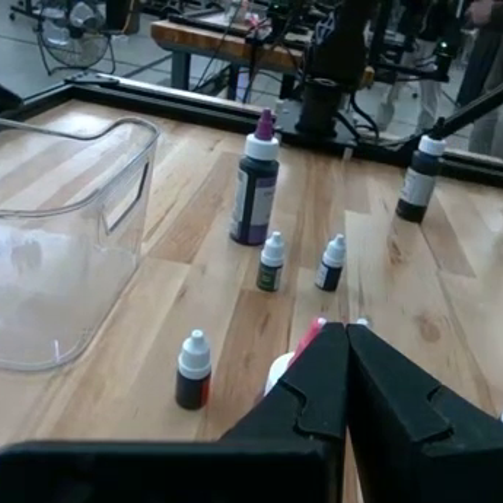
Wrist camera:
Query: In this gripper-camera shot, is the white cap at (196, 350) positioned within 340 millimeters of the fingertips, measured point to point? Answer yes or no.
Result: Yes
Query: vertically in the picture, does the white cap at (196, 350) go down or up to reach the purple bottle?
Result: Up
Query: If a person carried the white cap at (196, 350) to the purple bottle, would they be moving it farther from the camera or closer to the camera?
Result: Farther
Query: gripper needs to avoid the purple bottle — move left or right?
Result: Right
